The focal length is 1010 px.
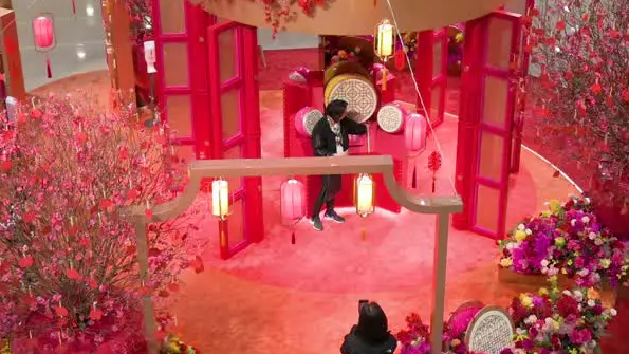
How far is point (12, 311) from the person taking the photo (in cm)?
614

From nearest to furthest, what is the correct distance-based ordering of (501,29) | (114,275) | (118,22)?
(114,275)
(501,29)
(118,22)

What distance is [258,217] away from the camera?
854cm

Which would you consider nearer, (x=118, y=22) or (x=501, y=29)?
(x=501, y=29)

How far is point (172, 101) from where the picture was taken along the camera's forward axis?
9.22 metres

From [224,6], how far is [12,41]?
6.27 ft

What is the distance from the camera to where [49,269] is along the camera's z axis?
5944mm

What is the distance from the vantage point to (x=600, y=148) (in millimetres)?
7341

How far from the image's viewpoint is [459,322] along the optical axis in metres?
6.95

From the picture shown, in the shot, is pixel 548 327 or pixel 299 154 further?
pixel 299 154

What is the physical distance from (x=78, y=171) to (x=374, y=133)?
3401 mm

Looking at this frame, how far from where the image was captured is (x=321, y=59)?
9.02 meters

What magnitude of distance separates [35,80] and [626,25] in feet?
22.9

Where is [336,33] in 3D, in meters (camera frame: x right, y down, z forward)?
(0.16, -1.05, 7.37)

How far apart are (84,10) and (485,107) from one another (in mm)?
7240

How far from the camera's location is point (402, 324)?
763 centimetres

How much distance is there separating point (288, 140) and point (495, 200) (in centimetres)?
184

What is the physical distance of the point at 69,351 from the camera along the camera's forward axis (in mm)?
6415

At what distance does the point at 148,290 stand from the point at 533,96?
132 inches

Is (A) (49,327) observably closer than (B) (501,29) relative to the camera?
Yes

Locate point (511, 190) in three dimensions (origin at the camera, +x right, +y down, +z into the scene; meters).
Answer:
(1.82, 0.12, 9.37)

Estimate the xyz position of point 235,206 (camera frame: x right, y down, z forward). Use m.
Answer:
(-0.65, 0.24, 8.41)

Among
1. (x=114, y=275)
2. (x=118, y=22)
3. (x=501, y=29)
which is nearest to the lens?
(x=114, y=275)
